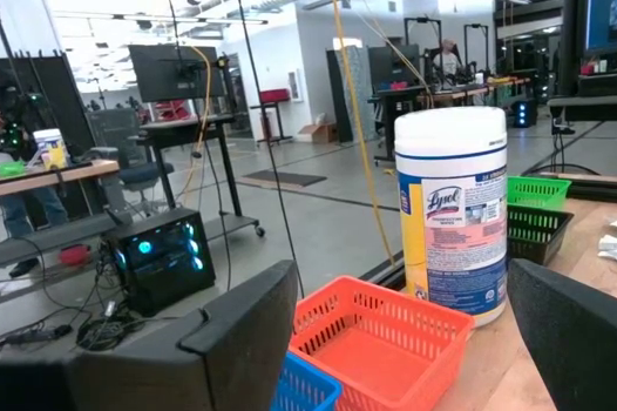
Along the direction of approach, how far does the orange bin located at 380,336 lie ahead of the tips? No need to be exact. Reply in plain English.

Depth-wise, along the approach, the orange bin located at 380,336 lies in front of the fingers by 8 inches.

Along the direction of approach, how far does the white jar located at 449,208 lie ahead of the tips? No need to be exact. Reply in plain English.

Depth-wise, along the approach, the white jar located at 449,208 lies in front of the fingers by 9 inches.

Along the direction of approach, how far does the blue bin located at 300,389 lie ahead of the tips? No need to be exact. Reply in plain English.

Depth-wise, along the approach, the blue bin located at 300,389 lies in front of the fingers by 5 inches.

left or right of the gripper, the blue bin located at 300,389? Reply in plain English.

With the gripper as reference, the blue bin located at 300,389 sits to the left.

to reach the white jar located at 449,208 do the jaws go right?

Yes.

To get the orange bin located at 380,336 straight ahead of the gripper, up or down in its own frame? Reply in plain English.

For pointing at the orange bin located at 380,336, the required vertical shift in gripper coordinates is down.

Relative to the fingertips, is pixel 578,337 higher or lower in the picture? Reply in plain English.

Pixel 578,337 is lower in the picture.

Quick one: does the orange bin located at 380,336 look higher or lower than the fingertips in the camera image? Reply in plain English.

In the camera image, the orange bin located at 380,336 appears lower than the fingertips.

